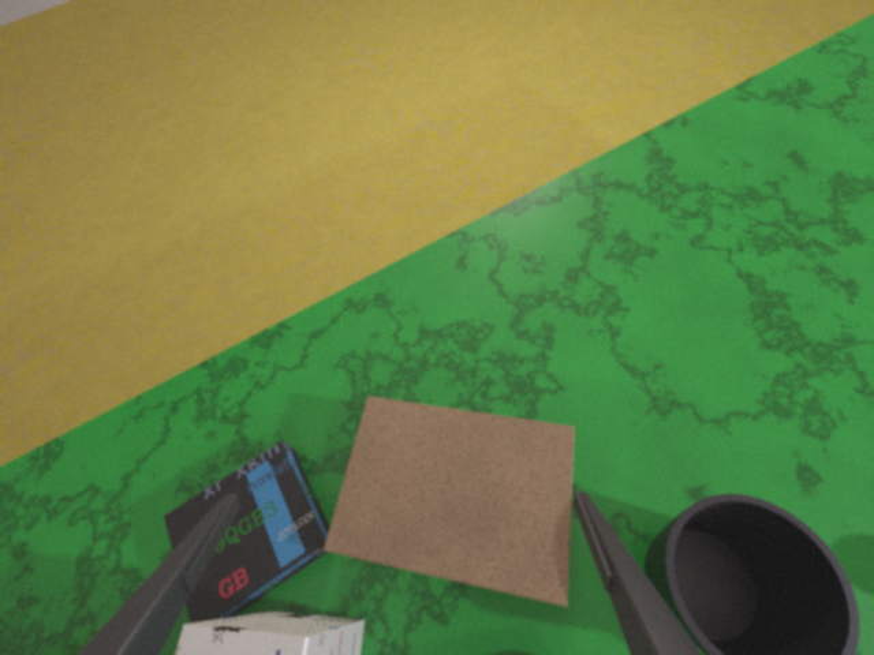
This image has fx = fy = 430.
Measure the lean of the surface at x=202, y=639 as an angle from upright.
90 deg
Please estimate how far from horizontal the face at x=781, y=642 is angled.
83 deg
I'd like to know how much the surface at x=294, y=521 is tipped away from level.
0 deg
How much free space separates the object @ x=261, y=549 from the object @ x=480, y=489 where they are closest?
5 millimeters
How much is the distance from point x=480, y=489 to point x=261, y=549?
134 millimeters
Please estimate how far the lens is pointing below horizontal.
59 deg
